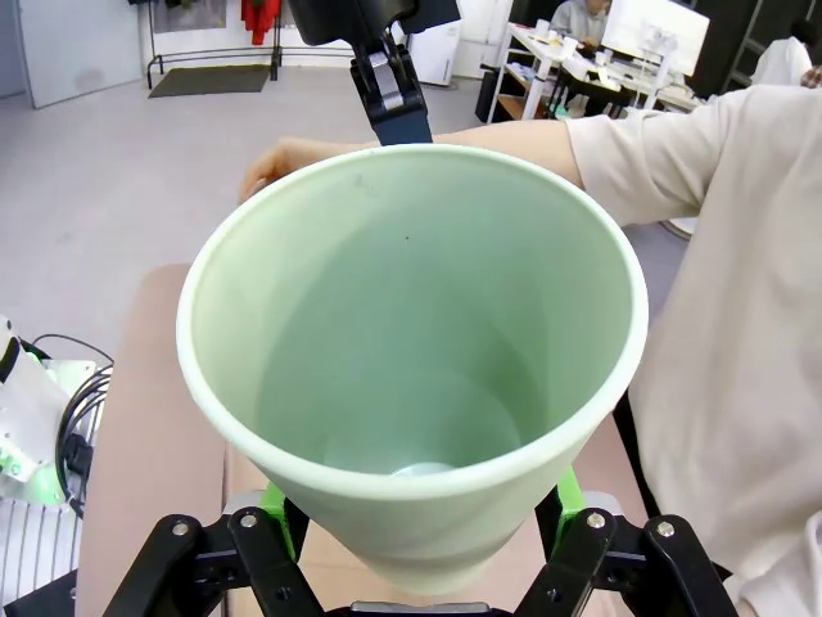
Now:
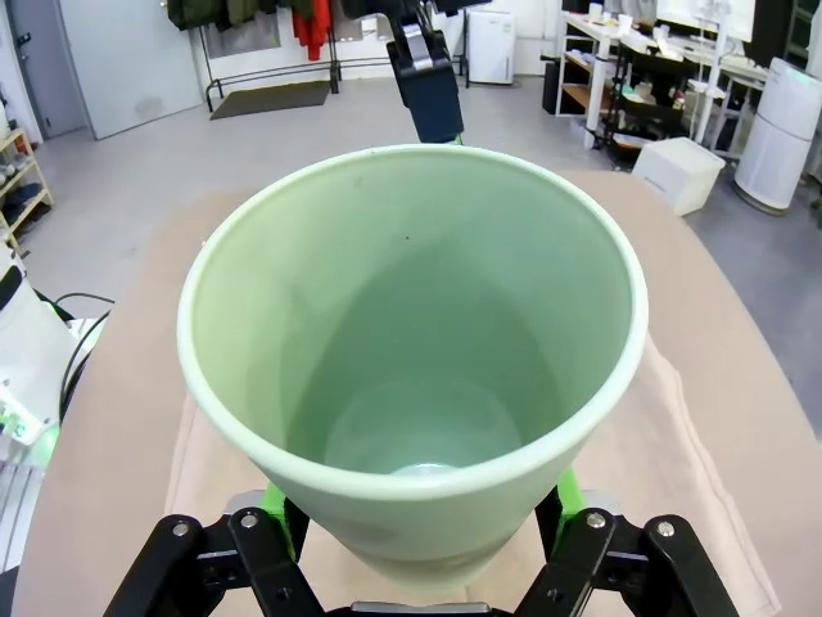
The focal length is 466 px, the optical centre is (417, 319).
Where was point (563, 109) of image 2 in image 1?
[494, 119]
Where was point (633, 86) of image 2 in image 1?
[567, 108]
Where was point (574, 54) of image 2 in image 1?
[514, 68]
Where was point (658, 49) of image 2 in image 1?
[597, 76]
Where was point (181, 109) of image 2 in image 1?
[120, 83]
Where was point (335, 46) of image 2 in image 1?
[280, 32]
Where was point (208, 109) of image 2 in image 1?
[147, 86]
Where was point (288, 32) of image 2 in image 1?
[235, 15]
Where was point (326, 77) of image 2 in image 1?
[267, 62]
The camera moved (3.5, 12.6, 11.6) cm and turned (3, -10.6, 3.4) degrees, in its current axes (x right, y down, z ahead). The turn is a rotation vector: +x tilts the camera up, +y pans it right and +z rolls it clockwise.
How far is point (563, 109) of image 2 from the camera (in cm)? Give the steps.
Same point in image 1: (494, 119)
Lens distortion: too large to triangulate
Depth by eye ~ 282.1 cm
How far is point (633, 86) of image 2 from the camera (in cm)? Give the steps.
Same point in image 1: (567, 108)
Lens distortion: too large to triangulate
Depth by eye ~ 216.9 cm
